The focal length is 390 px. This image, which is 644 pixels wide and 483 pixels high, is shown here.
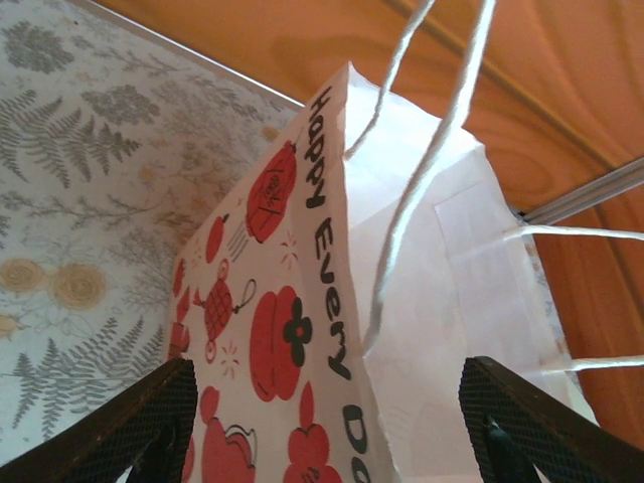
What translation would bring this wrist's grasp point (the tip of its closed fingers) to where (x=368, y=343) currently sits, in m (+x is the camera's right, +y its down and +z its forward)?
(0.013, 0.001, 0.034)

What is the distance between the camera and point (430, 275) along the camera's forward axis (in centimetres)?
26.1

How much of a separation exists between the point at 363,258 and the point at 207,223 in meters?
0.123

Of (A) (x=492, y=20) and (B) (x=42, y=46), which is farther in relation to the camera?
(A) (x=492, y=20)

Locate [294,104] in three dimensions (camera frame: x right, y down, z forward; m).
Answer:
(-0.042, -0.200, 0.577)

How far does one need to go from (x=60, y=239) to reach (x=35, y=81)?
0.164 meters

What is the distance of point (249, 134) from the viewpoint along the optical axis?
1.639ft

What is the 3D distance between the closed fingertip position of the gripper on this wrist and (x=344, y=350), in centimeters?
4.3

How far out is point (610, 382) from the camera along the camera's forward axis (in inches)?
28.08

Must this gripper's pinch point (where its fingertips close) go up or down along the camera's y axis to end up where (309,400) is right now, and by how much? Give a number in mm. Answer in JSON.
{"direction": "down", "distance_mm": 31}

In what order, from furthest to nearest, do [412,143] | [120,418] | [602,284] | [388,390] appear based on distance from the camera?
1. [602,284]
2. [388,390]
3. [412,143]
4. [120,418]

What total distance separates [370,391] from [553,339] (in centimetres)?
12.5

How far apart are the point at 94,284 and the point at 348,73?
0.905ft

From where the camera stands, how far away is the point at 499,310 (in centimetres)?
22.0

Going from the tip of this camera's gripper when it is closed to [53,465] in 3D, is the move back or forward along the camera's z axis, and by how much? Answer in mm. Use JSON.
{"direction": "back", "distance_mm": 44}

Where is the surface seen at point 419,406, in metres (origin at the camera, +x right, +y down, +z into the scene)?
(0.061, 0.105, 0.249)

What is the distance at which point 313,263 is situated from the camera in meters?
0.162

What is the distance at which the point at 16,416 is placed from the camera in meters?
0.266

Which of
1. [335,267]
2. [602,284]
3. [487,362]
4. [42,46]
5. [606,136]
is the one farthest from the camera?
[602,284]

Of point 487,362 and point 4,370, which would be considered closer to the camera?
point 487,362

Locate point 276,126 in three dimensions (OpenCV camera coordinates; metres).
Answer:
(-0.063, -0.155, 0.534)

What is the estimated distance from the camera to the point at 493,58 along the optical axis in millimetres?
563

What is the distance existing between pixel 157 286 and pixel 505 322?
28.9 cm

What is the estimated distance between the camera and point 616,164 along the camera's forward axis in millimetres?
770

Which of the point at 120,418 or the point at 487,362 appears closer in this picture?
the point at 120,418

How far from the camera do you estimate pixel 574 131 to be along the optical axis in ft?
2.267

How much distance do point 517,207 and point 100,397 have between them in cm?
89.2
